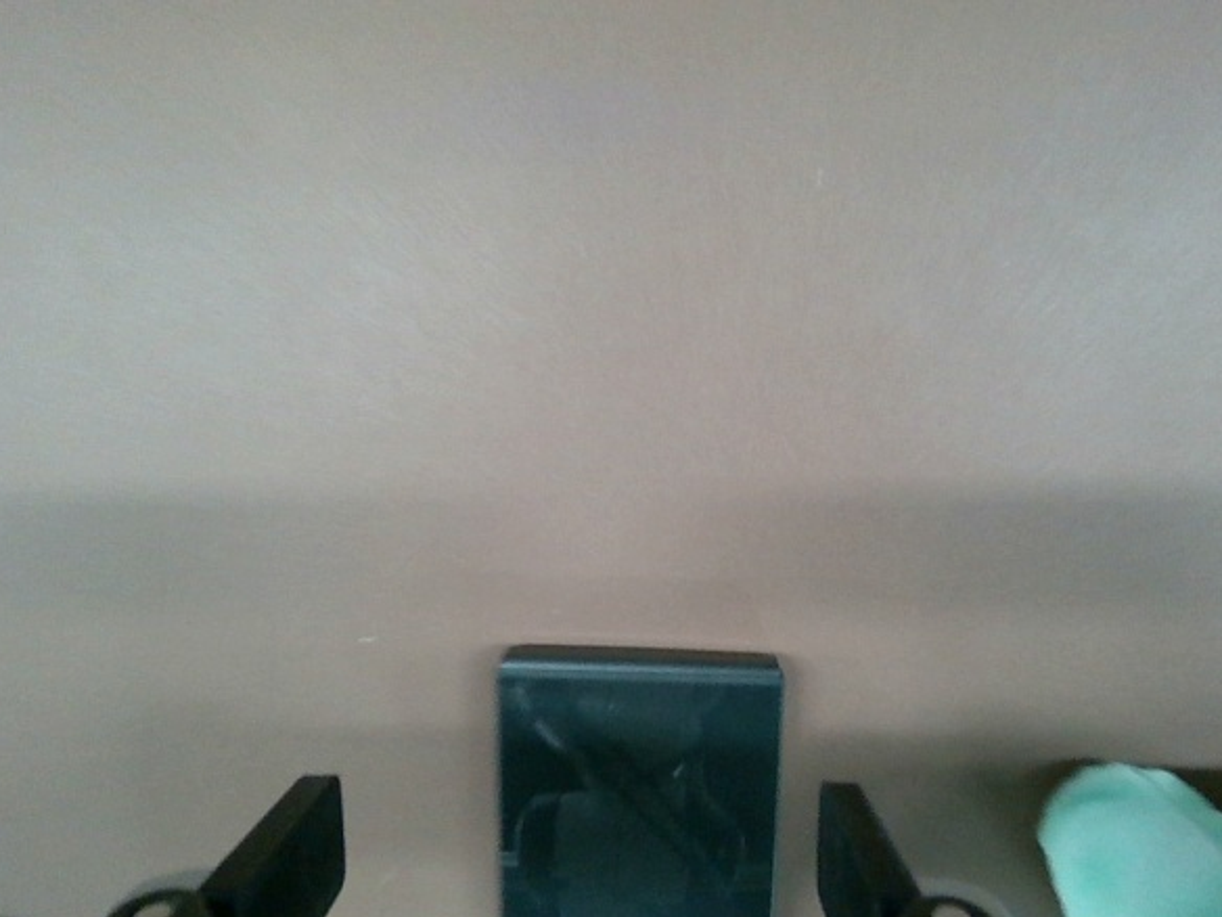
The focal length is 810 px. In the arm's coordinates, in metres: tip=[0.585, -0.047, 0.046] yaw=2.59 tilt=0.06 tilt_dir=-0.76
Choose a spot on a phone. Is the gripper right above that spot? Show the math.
Phone: at (637, 804)
Spot straight below the gripper: (608, 719)
Offset right in the image ≈ 0.007 m
Offset up in the image ≈ -0.024 m
Image right, in the arm's axes = (cos(yaw), sin(yaw)) = (cos(2.59), sin(2.59)) = (-0.852, 0.524)
Image up, in the arm's axes = (-sin(yaw), cos(yaw)) = (-0.524, -0.852)
Move = offset right * image right + offset up * image up = 0.007 * (-0.852, 0.524) + (-0.024) * (-0.524, -0.852) = (0.007, 0.024) m
New position = tip + move = (0.585, -0.047) + (0.007, 0.024) = (0.592, -0.023) m
Distance to move = sqrt(0.007^2 + 0.024^2) = 0.025 m
Lined up (within 0.02 m)? 0.025 >= 0.02, so no
